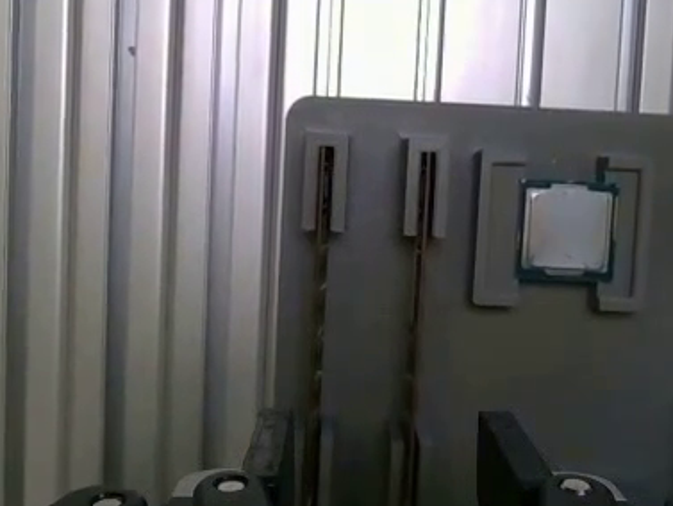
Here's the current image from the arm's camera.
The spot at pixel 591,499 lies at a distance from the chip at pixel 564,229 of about 16.6 centimeters.
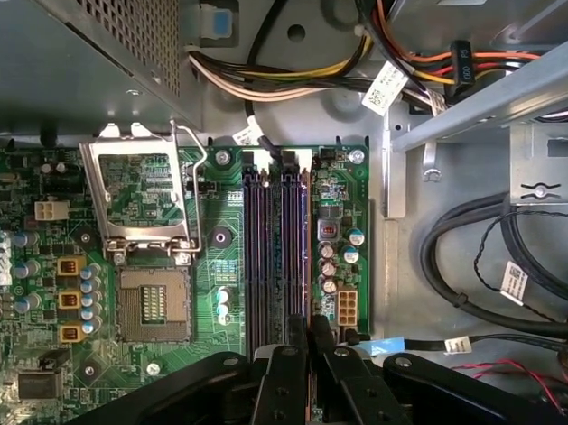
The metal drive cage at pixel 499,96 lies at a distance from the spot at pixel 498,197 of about 11.6 centimeters.
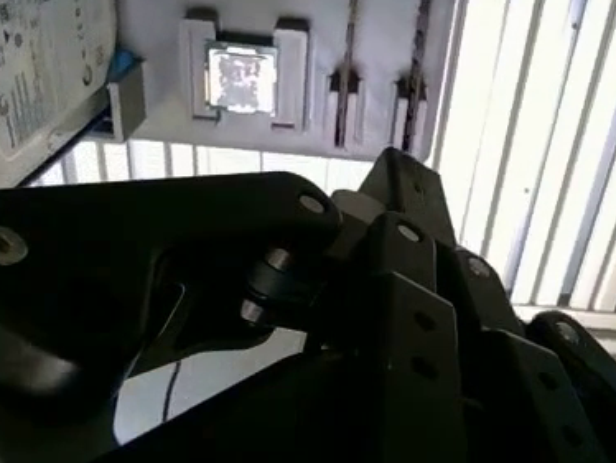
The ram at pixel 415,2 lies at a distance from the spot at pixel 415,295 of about 26.1 centimeters.
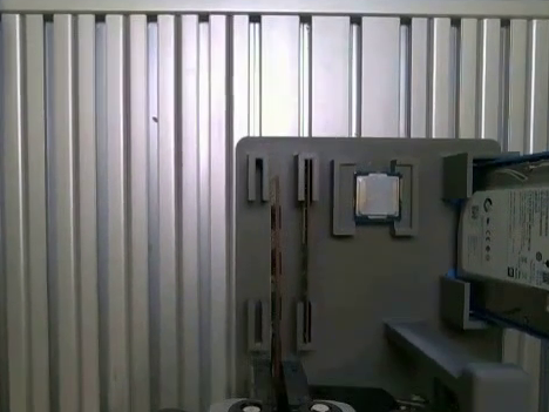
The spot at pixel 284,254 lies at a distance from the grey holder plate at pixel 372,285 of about 7.3 centimeters.
